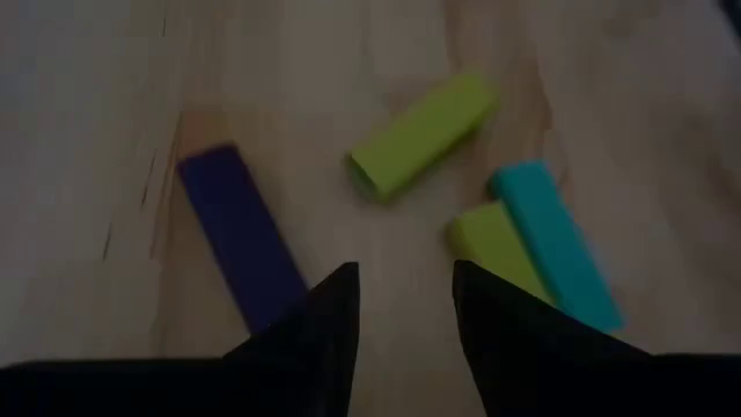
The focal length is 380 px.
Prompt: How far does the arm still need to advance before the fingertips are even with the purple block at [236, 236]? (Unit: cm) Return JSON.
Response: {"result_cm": 3.1}

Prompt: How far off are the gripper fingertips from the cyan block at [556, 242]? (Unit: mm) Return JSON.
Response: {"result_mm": 78}

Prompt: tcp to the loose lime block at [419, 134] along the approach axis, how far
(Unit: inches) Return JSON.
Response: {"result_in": 2.7}

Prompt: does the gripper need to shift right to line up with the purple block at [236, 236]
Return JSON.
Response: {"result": false}

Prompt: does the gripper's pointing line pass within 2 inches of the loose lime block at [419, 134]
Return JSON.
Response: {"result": true}

